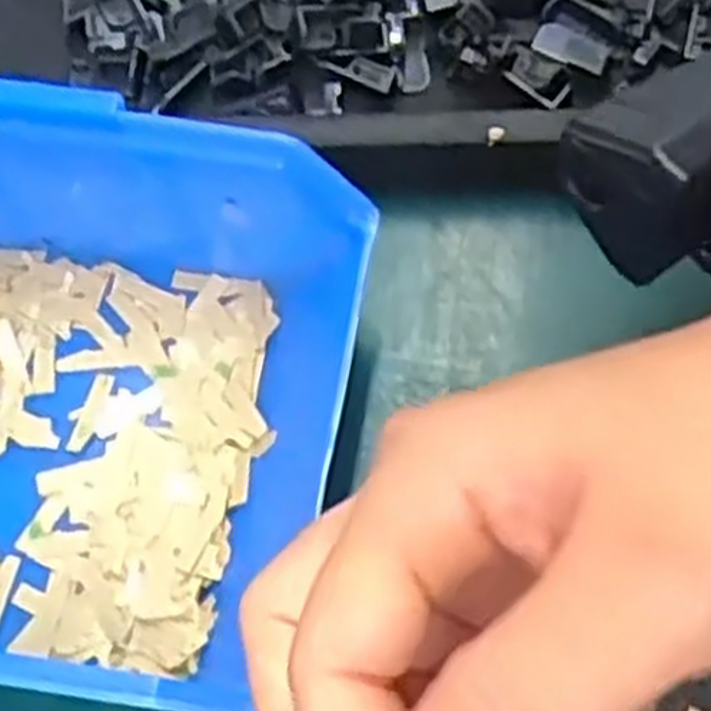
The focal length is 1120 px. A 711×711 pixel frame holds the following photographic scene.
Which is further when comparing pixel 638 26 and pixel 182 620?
pixel 638 26

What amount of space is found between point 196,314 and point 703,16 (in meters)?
0.168

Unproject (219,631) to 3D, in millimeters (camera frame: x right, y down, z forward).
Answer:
(-31, 63, 262)

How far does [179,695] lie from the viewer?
0.208 meters

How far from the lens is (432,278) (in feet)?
1.003

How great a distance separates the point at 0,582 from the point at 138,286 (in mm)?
82

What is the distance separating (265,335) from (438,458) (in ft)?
0.402

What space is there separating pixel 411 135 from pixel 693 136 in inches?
4.25

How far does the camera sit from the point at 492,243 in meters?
0.308

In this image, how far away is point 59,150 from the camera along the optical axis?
262mm

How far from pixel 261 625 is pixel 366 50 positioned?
0.557 ft

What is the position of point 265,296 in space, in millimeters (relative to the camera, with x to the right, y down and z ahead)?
(-24, -16, 297)

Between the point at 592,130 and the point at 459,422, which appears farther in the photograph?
the point at 592,130

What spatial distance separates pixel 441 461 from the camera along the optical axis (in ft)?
0.577

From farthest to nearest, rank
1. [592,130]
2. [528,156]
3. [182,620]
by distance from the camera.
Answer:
[528,156]
[182,620]
[592,130]

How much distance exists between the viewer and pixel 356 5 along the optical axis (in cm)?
30.3

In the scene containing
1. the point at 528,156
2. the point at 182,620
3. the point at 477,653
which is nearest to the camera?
the point at 477,653

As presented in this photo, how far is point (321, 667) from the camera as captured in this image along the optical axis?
179 millimetres

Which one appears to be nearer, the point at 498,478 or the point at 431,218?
the point at 498,478

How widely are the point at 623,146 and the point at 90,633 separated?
164 millimetres

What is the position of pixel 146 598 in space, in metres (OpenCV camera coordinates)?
(-0.049, 0.057, 0.268)

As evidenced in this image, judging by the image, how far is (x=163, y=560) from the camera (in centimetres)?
27.0

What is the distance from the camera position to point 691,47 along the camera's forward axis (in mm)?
315
